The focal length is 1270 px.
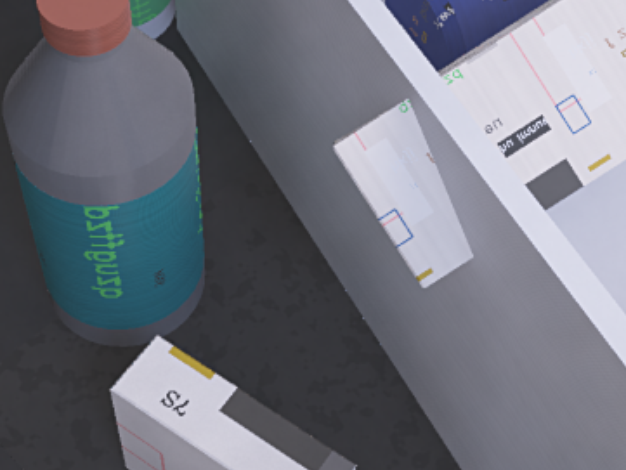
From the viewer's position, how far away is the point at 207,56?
24.39 inches

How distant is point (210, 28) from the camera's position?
595 mm

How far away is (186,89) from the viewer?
462 mm

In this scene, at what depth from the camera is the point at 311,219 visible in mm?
573

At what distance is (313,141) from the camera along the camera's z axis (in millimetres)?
527

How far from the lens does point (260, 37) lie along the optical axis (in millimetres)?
534

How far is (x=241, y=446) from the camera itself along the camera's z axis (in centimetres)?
45.0

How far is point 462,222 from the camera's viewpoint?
1.389 ft
